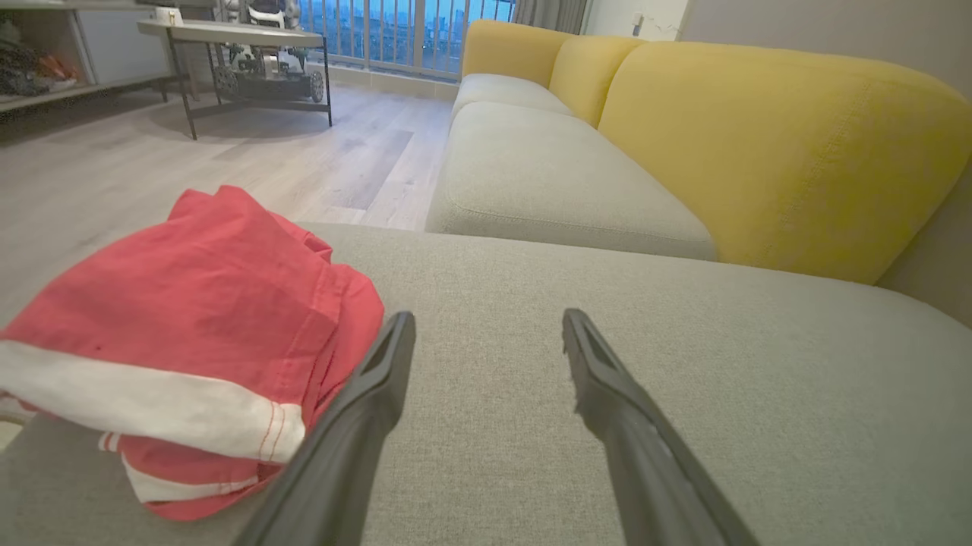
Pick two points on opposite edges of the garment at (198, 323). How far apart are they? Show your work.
Actual size ~ 17.6 cm
Edges: (103, 449), (280, 216)
Size in pixels = sqrt((280 - 103)**2 + (449 - 216)**2) = 293 px
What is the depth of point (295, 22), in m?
2.36
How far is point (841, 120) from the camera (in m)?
0.56
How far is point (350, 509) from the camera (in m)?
0.06
